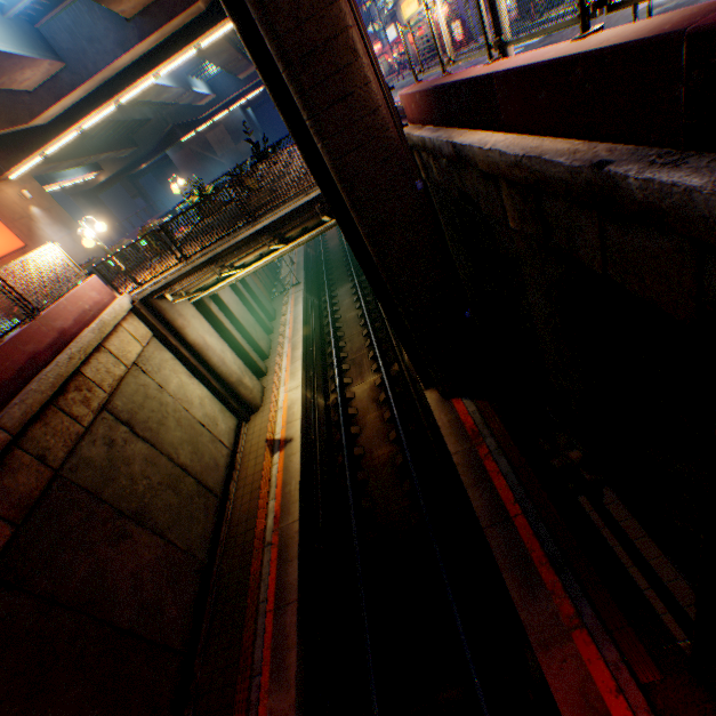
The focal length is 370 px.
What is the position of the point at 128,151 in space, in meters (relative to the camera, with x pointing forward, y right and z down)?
(41.83, -26.18, -23.53)

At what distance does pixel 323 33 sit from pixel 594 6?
13.8 ft

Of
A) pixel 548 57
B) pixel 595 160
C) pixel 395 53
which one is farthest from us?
pixel 395 53

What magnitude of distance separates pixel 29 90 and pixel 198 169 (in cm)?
4332

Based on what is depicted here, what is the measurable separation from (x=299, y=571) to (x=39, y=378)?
24.0ft

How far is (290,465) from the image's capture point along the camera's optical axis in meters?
11.7

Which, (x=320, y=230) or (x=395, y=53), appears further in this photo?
(x=395, y=53)

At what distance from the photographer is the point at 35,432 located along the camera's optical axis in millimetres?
7421

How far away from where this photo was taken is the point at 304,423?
44.0 feet

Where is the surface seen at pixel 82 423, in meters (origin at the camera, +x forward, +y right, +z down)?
(8.43, -6.32, 1.50)

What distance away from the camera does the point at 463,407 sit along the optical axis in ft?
33.5

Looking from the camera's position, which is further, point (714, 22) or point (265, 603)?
point (265, 603)

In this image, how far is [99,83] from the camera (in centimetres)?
1691

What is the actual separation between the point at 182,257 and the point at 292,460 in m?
7.30

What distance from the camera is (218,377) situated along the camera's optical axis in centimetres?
1383

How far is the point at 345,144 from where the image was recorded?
6.89 meters

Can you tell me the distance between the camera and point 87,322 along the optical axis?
33.2ft

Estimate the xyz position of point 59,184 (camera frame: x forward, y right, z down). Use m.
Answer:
(37.09, -30.09, -17.49)

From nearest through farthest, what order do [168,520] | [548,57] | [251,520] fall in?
[548,57] → [168,520] → [251,520]

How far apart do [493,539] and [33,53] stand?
22402 mm

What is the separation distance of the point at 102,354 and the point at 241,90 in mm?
44983

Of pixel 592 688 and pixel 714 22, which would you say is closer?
pixel 714 22

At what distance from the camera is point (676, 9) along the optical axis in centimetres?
781
